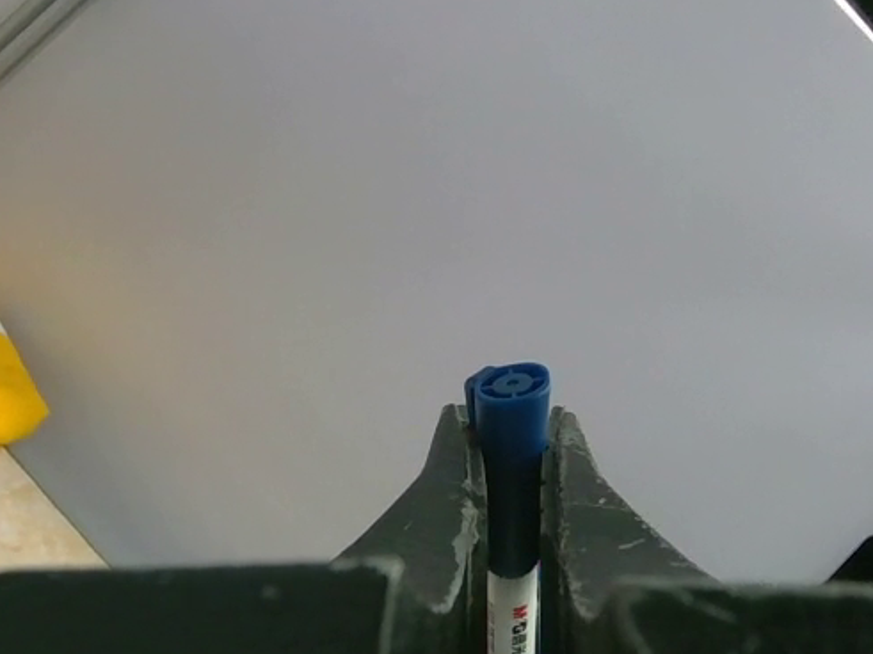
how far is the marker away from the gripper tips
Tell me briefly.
About 21 mm from the marker.
